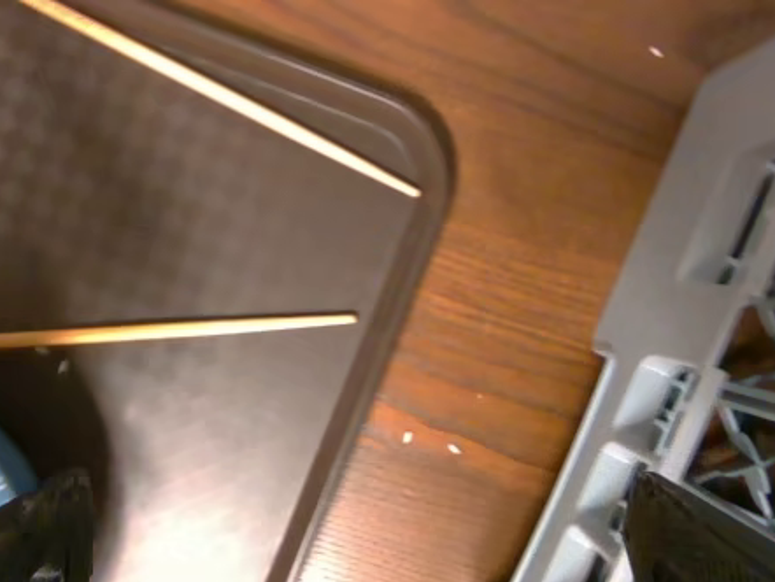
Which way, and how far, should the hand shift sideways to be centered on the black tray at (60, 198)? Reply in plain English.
The side-to-side move that centers the gripper on the black tray at (60, 198) is 16.9 centimetres to the left.
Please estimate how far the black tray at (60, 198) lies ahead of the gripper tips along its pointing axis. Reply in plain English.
Projected onto the approach axis, the distance from the fingertips to the black tray at (60, 198) comes to 23.3 centimetres.
